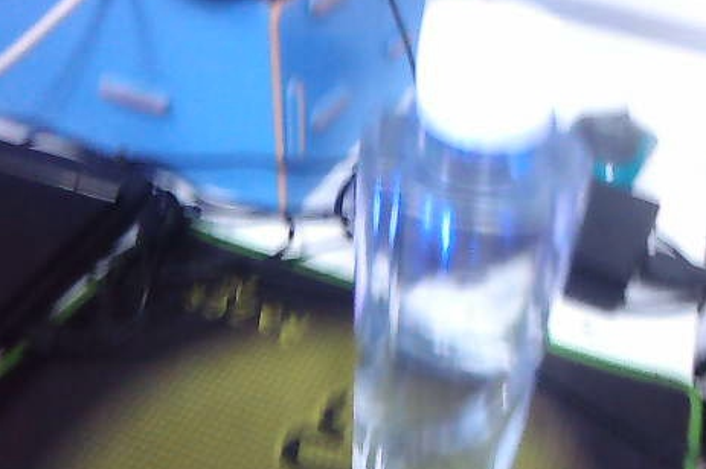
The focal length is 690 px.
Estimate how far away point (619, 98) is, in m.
0.489
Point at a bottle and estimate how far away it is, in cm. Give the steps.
Pixel: (455, 300)
Endpoints: (355, 261), (547, 304)
Size in pixels = √((547 - 355)² + (304 - 261)²) = 197 px
Physical size ≈ 5.1 cm
Distance from the camera = focal length · physical size / size in pixels = 690 · 5.1 / 197 = 17.9 cm
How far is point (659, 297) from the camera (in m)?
0.365
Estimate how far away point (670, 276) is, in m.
0.361
